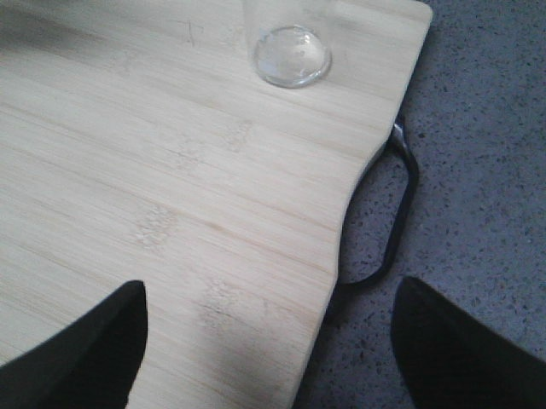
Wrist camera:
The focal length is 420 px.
The point at column 74, row 374 is at a depth of 7.2 cm.
Measured from the camera, the farther of the point at column 240, row 262 and the point at column 456, row 159 is the point at column 456, row 159.
The camera is separated from the point at column 276, row 211 by 19.1 cm.
Along the camera's viewing axis, the point at column 130, row 267 is 18.0 cm out.
Relative to the camera, the point at column 122, row 266 sits at a depth of 18.0 cm.
From the viewpoint of this photo, the point at column 334, row 54 is 23.3 cm away.
